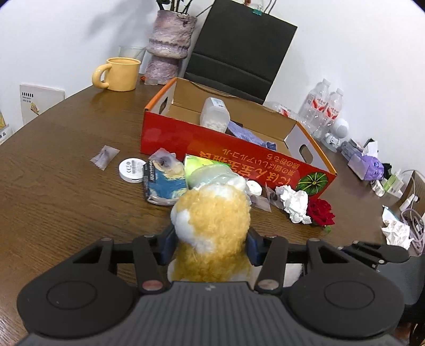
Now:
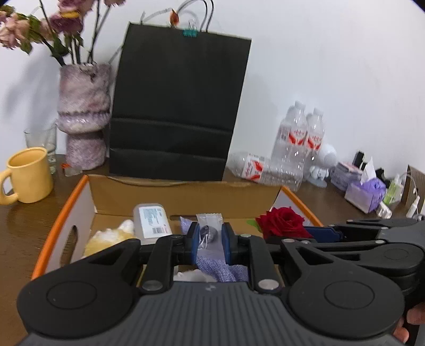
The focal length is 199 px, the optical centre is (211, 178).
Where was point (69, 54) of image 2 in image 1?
[170, 4]
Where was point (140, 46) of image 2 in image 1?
[222, 12]
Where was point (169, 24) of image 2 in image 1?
[244, 3]
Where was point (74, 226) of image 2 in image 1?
[167, 98]
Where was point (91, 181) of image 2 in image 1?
[178, 81]
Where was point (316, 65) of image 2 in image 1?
[346, 57]
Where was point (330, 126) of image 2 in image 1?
[349, 107]
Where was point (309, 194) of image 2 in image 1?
hidden
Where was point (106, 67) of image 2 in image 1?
[194, 19]
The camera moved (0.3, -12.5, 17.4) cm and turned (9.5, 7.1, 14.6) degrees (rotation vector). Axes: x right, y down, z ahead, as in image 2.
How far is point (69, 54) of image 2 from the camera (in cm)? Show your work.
Match in image 1: (170, 4)
Lens distortion: too large to triangulate
Depth by eye ≈ 27.7 cm
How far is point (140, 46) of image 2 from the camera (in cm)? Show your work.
Match in image 1: (222, 12)
Lens distortion: too large to triangulate
Depth by eye ≈ 30.1 cm
